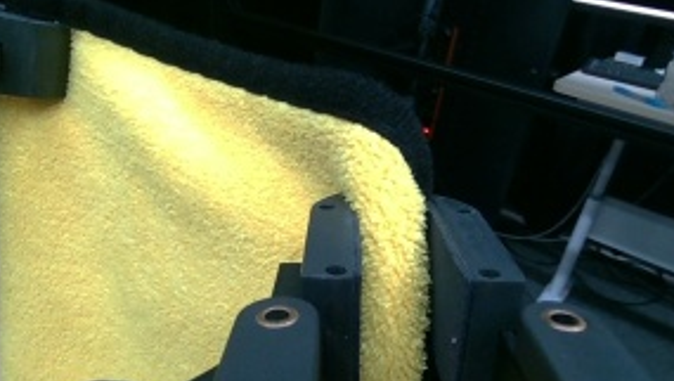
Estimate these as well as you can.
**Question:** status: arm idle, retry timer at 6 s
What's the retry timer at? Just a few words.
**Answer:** 6 s

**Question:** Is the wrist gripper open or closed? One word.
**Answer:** Closed

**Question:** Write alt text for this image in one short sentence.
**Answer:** A black gripper pinches the edge of a fuzzy yellow towel with a black border.

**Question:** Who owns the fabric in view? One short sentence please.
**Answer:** I can't tell who owns it from the photo.

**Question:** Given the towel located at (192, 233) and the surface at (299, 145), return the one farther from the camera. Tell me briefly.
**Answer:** the towel located at (192, 233)

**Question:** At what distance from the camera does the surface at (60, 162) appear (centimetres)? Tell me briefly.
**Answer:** Roughly 16.8 centimeters.

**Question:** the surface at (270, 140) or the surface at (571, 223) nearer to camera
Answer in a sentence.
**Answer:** That would be the surface at (270, 140).

